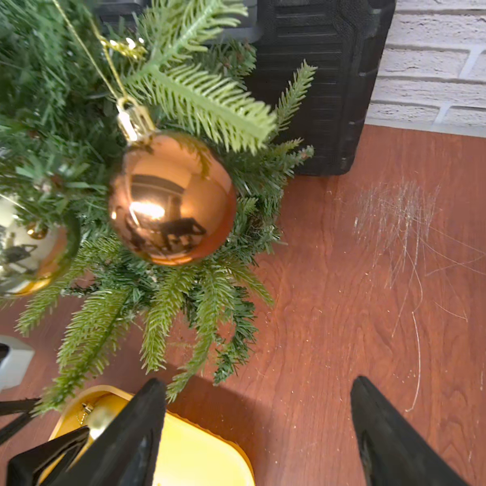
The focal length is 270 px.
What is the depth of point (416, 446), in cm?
6.4
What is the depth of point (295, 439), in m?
0.336
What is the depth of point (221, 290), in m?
0.189
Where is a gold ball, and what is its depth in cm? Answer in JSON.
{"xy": [173, 196], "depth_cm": 9.2}
